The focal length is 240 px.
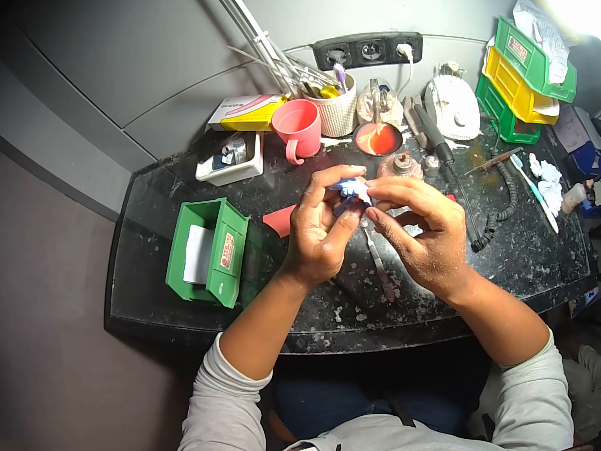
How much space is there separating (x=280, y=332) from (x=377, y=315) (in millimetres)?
144

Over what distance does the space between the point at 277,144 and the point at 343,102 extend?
0.604 ft

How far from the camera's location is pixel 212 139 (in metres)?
0.457

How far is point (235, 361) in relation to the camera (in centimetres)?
28.8

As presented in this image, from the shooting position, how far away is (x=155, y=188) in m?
0.564

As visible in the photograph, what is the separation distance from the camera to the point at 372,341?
0.318 metres

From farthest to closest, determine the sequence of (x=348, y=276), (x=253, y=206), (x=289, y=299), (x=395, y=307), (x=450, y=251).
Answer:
(x=253, y=206)
(x=348, y=276)
(x=395, y=307)
(x=289, y=299)
(x=450, y=251)

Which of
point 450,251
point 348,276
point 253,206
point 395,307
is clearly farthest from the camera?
point 253,206

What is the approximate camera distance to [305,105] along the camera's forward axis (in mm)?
409

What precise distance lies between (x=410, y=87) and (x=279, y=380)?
2.572ft

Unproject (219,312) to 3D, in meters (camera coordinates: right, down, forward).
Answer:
(-0.143, 0.153, 0.390)

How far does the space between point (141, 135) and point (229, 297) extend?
520 mm

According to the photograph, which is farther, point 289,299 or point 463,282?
point 289,299

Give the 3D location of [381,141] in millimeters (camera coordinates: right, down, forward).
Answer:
(118, -123, 323)

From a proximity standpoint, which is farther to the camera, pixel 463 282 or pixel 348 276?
pixel 348 276

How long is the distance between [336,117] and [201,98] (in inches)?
12.19

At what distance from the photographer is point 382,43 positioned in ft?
1.139

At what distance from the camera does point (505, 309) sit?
200mm

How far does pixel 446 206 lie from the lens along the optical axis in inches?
7.60

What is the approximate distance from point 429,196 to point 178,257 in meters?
0.381

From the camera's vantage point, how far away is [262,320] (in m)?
0.287

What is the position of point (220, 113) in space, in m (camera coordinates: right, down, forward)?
(-0.164, -0.231, 0.441)
